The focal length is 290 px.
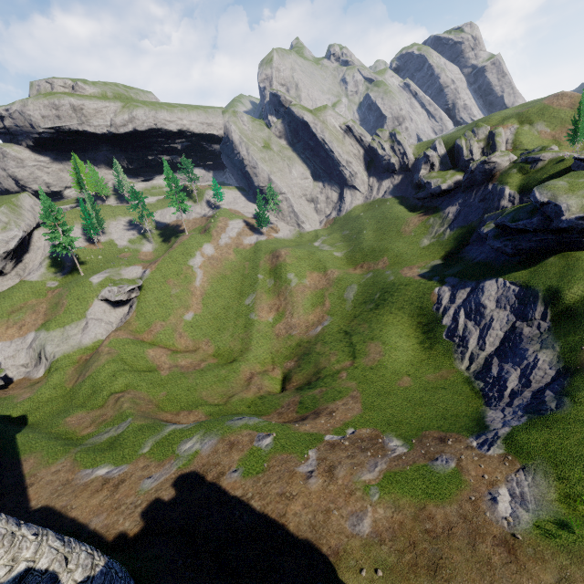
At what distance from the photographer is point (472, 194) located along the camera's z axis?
53.4 metres

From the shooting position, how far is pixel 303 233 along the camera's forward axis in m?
74.7

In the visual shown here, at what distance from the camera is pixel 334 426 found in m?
26.8

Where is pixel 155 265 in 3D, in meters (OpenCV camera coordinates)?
(-28.10, -5.55, 60.16)

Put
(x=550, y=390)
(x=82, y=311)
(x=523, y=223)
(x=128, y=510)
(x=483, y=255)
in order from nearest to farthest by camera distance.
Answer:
(x=128, y=510) < (x=550, y=390) < (x=523, y=223) < (x=483, y=255) < (x=82, y=311)

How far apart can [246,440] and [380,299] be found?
96.6 feet

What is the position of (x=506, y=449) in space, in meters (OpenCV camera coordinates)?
(14.28, 10.46, 19.41)

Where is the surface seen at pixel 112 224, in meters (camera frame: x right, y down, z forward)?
(-44.56, -16.89, 72.56)

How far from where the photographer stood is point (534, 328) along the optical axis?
1136 inches

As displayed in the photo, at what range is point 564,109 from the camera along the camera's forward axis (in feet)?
187

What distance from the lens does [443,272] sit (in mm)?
42625

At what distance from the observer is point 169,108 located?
253 ft

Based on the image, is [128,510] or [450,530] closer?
[450,530]

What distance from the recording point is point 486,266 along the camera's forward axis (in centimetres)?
3772

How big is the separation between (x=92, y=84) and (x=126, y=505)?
3837 inches

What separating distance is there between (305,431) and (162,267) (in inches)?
1840

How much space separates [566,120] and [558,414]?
64.9 m

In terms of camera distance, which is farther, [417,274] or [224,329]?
[224,329]

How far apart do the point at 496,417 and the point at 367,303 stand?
1007 inches

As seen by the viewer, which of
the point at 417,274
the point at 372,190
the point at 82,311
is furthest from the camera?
the point at 372,190

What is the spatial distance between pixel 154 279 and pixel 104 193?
1449 inches

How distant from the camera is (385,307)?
44000mm

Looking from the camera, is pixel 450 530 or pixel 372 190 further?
pixel 372 190
